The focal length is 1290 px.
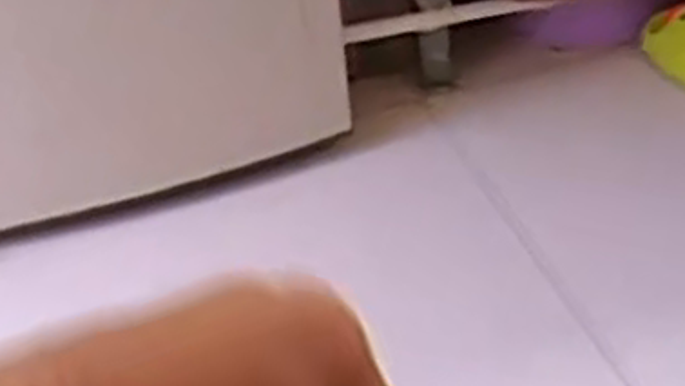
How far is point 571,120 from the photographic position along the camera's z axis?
4.897 feet

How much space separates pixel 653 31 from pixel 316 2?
1.329ft

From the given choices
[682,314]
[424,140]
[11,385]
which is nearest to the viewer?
[11,385]

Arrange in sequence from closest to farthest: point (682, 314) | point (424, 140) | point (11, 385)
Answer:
point (11, 385)
point (682, 314)
point (424, 140)

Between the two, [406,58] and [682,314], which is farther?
[406,58]

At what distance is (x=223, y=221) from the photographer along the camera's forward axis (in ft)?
4.750

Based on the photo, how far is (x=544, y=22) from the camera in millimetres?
1603

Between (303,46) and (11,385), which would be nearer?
(11,385)

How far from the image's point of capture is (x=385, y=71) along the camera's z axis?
1.541 meters

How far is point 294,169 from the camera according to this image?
146.4 centimetres

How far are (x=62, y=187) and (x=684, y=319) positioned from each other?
2.200 ft

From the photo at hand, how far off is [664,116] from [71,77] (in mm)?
662

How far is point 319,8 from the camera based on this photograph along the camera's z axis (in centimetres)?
140.2

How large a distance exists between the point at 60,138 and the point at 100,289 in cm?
18.3

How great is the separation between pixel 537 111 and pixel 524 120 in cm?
2.1

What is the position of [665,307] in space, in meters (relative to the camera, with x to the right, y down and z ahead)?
(0.331, 0.117, 1.342)

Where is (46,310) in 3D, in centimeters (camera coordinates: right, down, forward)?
(-32.8, 13.0, 141.9)

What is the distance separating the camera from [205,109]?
141.2 centimetres

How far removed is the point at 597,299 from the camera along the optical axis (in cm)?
134.9

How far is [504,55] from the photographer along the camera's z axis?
1591 mm

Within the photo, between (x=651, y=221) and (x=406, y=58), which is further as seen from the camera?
(x=406, y=58)

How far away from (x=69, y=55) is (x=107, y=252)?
237mm

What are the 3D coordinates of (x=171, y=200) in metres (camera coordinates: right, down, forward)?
(-0.191, 0.008, 1.432)
